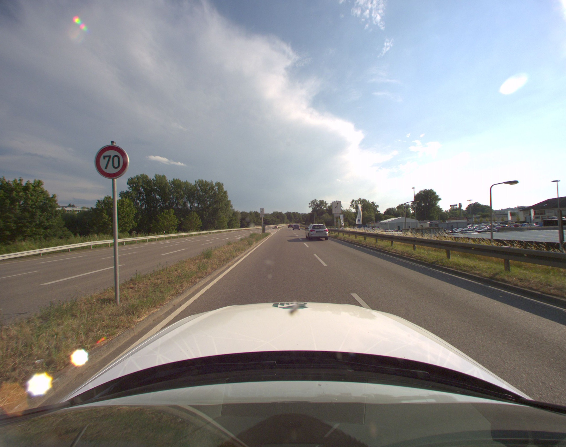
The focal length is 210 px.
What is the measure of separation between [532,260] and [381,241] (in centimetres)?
1004

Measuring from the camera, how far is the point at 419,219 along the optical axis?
7406 centimetres

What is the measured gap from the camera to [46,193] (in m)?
28.2

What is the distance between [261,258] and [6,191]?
3631 cm

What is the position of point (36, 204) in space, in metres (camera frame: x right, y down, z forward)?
(-30.64, -2.19, 25.88)

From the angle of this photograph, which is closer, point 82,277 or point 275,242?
point 82,277

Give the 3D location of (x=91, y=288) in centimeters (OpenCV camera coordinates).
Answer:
(-499, 168, 541)

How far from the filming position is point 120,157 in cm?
388

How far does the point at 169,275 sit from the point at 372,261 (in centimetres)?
699

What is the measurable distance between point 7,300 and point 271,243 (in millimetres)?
12684

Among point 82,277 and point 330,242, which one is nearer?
point 82,277

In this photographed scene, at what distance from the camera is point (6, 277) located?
8.27 meters

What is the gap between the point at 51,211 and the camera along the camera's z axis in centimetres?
2680

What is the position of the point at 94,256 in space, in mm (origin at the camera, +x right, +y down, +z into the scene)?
(-13395, 2327, 14771)

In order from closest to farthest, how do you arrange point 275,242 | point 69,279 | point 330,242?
point 69,279, point 330,242, point 275,242

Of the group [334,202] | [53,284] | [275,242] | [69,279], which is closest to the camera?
[53,284]

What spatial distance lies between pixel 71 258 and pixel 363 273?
18278 mm

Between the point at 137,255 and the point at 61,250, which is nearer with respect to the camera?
the point at 137,255

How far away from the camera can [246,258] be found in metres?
9.33

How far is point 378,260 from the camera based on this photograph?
8386mm

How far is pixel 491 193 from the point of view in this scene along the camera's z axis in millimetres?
12729

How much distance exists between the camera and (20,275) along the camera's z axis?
8.38m

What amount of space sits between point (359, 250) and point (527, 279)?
22.9 feet
